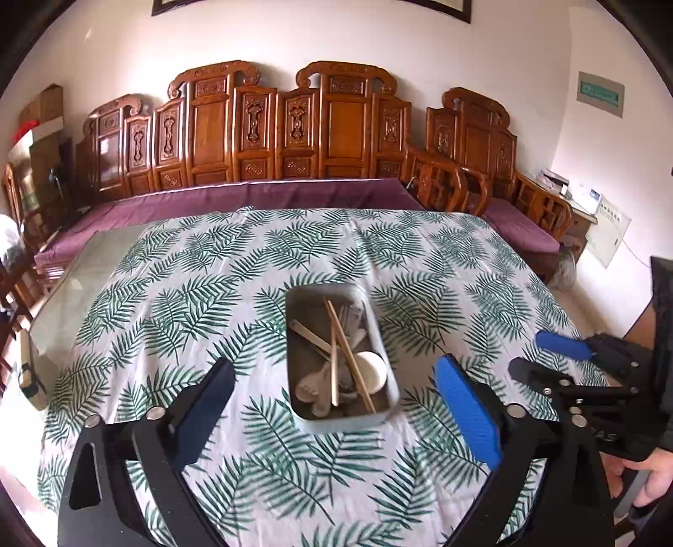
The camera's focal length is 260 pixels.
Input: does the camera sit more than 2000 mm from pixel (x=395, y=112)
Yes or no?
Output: No
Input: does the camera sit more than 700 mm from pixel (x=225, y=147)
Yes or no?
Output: Yes
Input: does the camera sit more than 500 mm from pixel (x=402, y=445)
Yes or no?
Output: No
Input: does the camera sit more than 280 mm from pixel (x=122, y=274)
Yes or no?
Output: Yes
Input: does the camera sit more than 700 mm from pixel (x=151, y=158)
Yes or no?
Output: Yes
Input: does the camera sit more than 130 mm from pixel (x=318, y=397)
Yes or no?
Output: Yes
